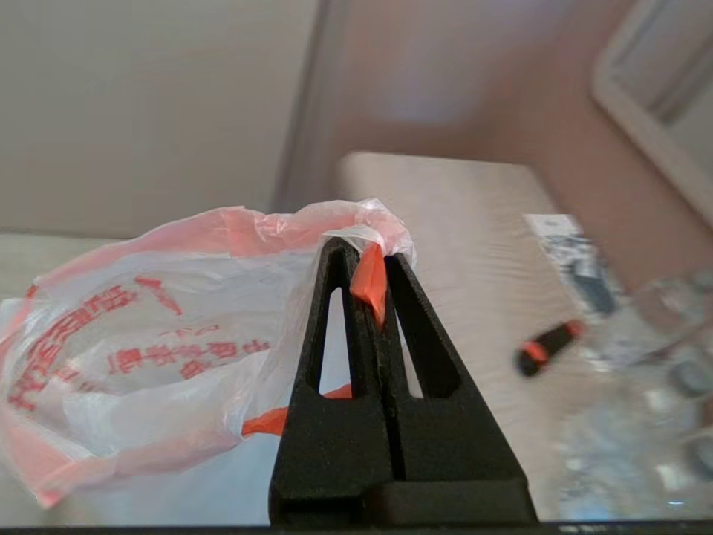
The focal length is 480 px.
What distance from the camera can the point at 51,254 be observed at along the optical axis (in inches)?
38.23

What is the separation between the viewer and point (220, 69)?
29.42 inches

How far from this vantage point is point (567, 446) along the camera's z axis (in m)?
0.56

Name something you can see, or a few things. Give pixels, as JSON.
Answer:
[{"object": "full trash bag", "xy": [158, 350]}]

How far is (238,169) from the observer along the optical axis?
2.996 feet

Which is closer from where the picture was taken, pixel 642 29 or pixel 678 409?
pixel 678 409

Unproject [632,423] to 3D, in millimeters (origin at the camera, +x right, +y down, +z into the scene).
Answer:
(319, 180, 561)

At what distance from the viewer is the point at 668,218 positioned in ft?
2.35

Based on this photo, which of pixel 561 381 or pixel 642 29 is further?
pixel 642 29

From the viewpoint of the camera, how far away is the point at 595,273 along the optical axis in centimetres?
78.7

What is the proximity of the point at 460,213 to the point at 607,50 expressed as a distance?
14.14 inches

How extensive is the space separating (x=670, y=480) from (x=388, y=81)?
71.7cm

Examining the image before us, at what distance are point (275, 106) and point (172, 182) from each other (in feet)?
0.87

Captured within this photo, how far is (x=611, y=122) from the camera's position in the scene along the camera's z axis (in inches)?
31.46

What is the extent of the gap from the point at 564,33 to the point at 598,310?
507 millimetres

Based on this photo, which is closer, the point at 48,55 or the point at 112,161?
the point at 48,55

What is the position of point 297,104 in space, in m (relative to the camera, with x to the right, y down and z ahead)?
(-0.110, -0.297, 0.853)

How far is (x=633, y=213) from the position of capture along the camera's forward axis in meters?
0.77
